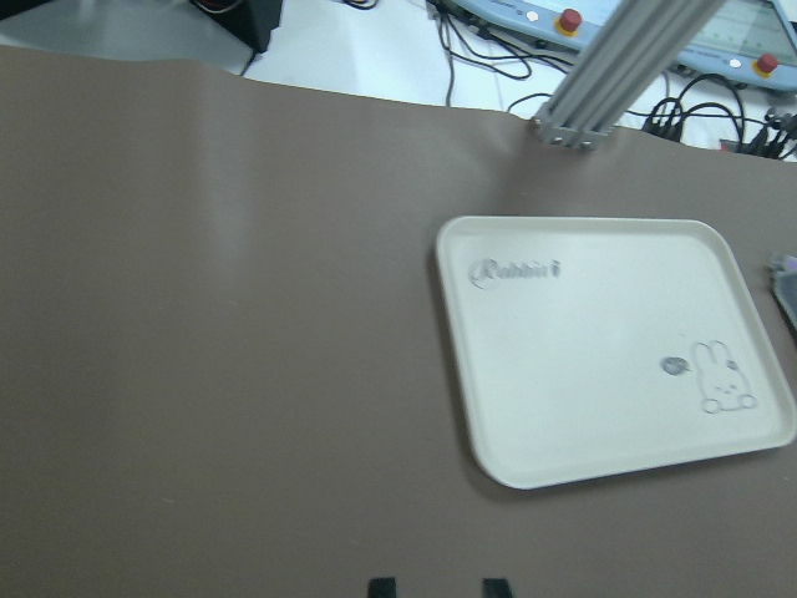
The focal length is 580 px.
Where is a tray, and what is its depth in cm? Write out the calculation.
Pixel: (613, 348)
Endpoints: (597, 218), (639, 469)
Apparent size = sqrt((639 - 597)^2 + (469 - 218)^2) = 254 px
Real size ≈ 22.1 cm
Depth = focal length * real size / apparent size = 580 * 22.1 / 254 = 50.5 cm
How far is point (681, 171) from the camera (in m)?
0.606
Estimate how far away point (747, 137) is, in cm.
82.1
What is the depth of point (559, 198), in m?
0.535
